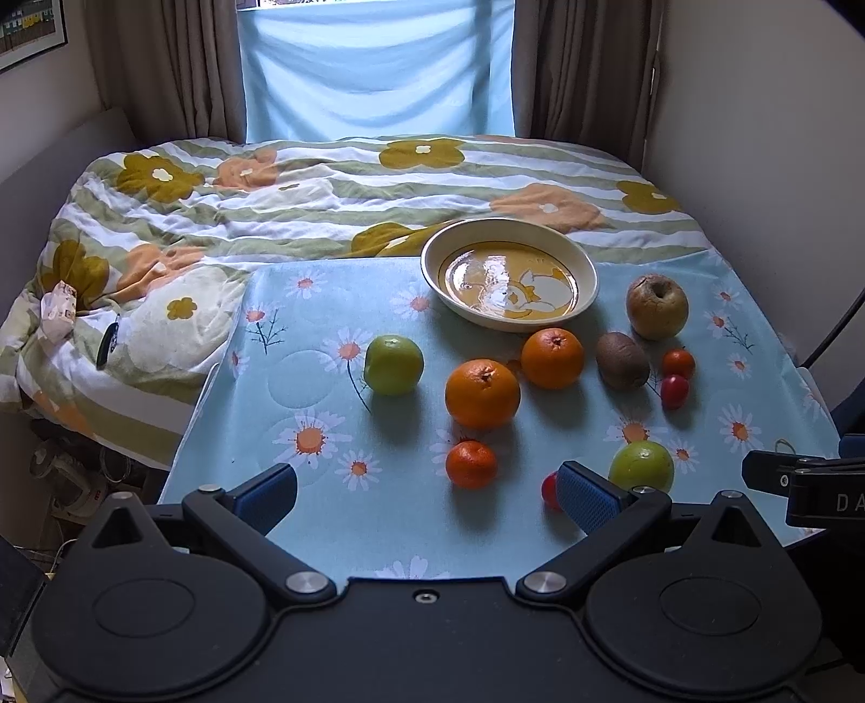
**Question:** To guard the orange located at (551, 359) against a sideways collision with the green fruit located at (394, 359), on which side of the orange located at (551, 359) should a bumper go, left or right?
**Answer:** Left.

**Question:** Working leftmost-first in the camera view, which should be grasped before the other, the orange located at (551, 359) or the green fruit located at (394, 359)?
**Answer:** The green fruit.

